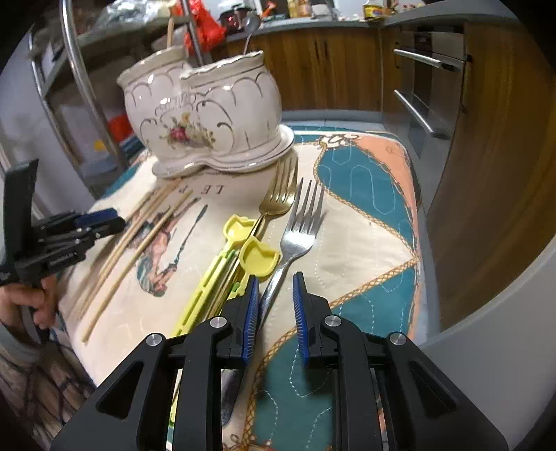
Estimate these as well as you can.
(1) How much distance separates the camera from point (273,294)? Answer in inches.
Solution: about 4.9 in
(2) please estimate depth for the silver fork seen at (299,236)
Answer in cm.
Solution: about 15.1 cm
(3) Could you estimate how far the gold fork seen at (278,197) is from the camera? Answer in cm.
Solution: about 18.3 cm
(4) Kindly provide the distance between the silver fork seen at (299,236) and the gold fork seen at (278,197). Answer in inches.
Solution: about 1.9 in
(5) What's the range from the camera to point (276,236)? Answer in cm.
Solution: about 15.6 cm
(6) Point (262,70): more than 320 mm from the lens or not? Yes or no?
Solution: no
